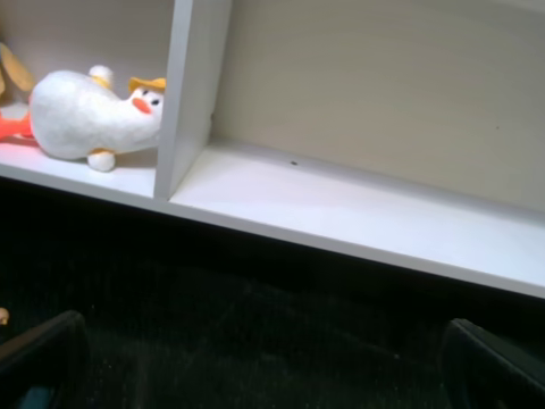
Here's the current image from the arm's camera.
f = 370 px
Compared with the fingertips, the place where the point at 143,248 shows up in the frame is higher.
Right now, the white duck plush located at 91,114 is 27.8 centimeters from the gripper tips.
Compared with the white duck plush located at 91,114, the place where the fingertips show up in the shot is lower.
